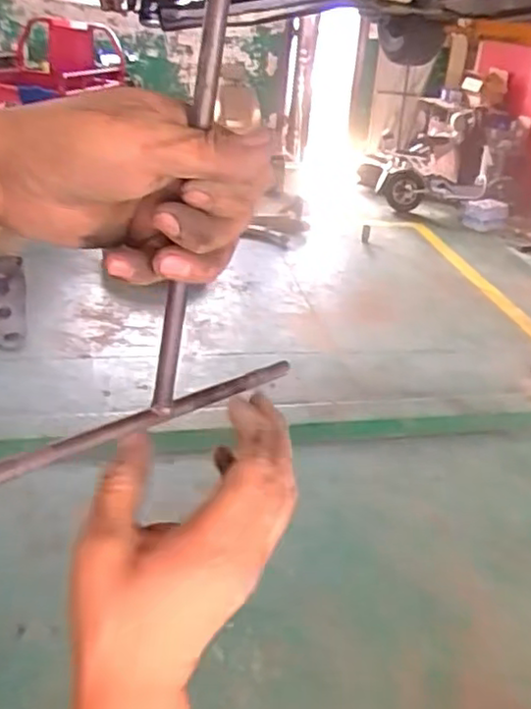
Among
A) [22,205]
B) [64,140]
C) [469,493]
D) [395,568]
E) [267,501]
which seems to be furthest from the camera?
[469,493]

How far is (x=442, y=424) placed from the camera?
2.694m

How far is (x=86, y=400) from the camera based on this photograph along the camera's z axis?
2.799m

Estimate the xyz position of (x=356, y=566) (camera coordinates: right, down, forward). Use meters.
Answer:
(0.284, 0.630, 2.069)

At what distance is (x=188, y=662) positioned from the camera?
0.349 m

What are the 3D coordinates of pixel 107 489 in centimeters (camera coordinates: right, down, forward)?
(-7.7, 6.5, 35.1)

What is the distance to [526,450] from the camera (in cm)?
258.4

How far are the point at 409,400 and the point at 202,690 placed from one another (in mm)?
1416

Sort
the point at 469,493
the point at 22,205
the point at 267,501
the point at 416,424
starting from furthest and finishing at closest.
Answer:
the point at 416,424 → the point at 469,493 → the point at 267,501 → the point at 22,205

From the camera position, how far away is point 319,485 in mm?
2288

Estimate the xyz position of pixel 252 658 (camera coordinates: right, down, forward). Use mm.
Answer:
(-22, 755, 1784)

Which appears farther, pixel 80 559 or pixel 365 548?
pixel 365 548

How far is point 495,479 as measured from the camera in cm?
243.0

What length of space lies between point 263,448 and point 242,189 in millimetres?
133

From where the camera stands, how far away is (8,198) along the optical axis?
305 mm

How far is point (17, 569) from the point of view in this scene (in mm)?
1978

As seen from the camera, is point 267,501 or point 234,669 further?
point 234,669

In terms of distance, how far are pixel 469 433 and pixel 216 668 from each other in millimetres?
1370

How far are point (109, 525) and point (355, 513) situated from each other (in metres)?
1.974

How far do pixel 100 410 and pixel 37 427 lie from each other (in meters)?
0.260

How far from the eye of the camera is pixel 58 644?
5.934 feet

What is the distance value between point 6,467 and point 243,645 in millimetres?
1636

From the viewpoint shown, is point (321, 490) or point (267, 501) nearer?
point (267, 501)
